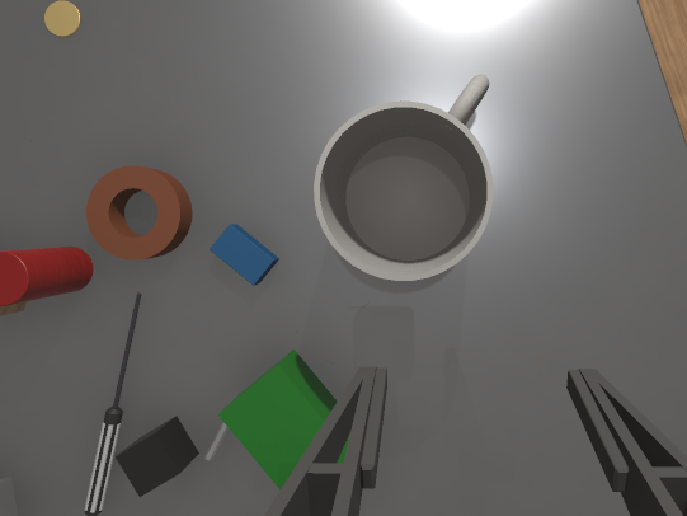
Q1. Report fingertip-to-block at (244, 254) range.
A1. 0.287 meters

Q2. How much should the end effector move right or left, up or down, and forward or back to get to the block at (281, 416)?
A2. 0.097 meters to the left / 0.148 meters down / 0.198 meters forward

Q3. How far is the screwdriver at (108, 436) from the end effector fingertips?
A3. 0.360 meters

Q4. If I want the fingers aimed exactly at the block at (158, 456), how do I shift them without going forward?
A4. 0.178 meters to the left / 0.180 meters down

